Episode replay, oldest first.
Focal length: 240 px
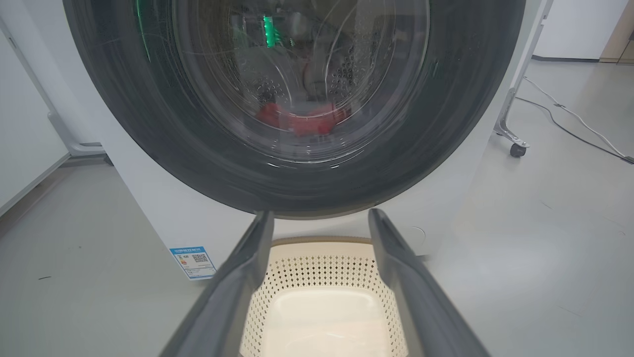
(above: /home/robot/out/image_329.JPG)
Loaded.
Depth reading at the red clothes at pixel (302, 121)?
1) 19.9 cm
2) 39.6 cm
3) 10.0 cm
2) 39.6 cm
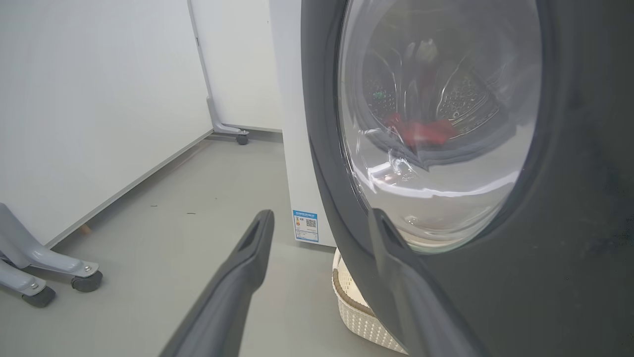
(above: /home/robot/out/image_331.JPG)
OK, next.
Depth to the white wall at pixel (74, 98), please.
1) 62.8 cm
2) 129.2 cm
1) 62.8 cm
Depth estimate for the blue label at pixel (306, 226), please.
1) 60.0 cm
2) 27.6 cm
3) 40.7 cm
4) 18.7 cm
1) 60.0 cm
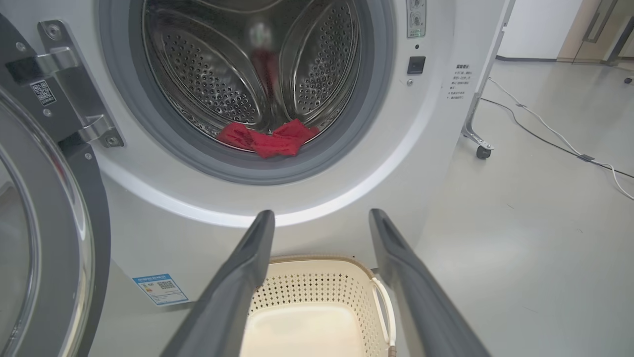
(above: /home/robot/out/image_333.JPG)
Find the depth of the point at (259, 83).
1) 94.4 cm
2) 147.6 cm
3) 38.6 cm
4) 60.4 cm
4) 60.4 cm
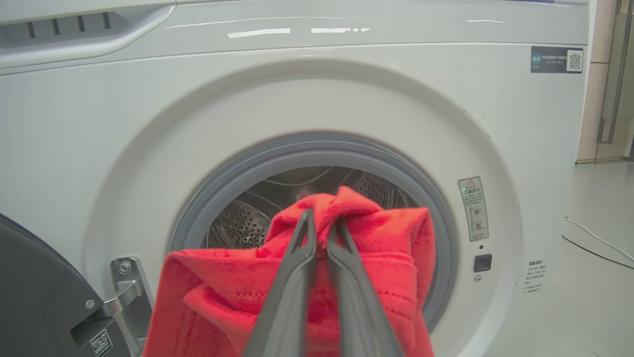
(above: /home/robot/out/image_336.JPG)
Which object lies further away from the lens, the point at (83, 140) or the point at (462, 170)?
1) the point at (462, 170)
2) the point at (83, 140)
1) the point at (462, 170)
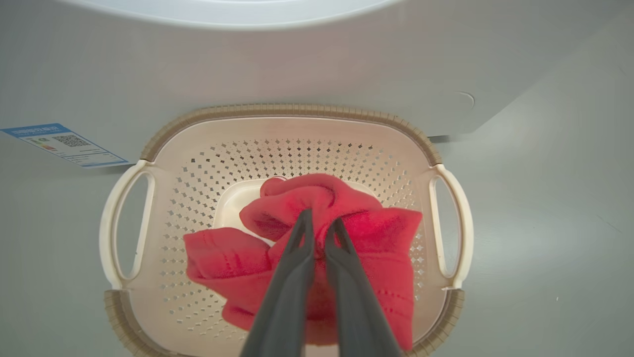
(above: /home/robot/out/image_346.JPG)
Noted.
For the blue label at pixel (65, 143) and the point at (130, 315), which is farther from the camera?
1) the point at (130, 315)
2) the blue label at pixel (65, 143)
2) the blue label at pixel (65, 143)
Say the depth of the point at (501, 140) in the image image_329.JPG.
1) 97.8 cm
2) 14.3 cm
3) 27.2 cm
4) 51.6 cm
1) 97.8 cm
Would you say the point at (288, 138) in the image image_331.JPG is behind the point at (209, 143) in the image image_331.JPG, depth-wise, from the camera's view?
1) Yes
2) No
2) No
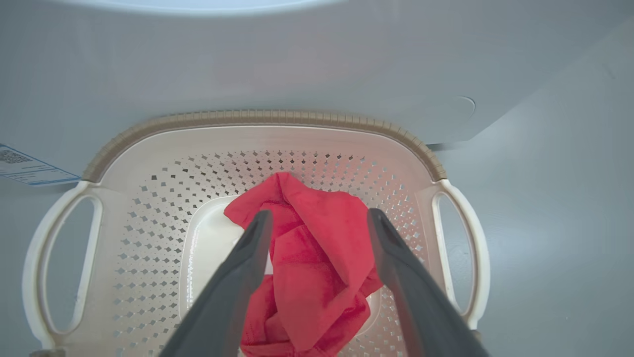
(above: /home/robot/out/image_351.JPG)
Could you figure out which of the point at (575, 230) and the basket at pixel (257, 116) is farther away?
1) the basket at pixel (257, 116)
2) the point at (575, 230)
2) the point at (575, 230)
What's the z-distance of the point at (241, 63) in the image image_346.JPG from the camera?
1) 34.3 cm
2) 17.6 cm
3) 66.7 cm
2) 17.6 cm
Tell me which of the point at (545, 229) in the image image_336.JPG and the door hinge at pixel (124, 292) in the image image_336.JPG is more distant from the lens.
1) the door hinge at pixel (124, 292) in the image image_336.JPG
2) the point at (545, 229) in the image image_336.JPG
2) the point at (545, 229) in the image image_336.JPG
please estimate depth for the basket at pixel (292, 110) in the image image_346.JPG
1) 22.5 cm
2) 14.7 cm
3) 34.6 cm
1) 22.5 cm
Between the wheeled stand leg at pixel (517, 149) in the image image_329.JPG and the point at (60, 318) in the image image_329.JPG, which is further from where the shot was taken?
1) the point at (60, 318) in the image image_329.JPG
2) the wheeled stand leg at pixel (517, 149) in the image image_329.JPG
2) the wheeled stand leg at pixel (517, 149) in the image image_329.JPG
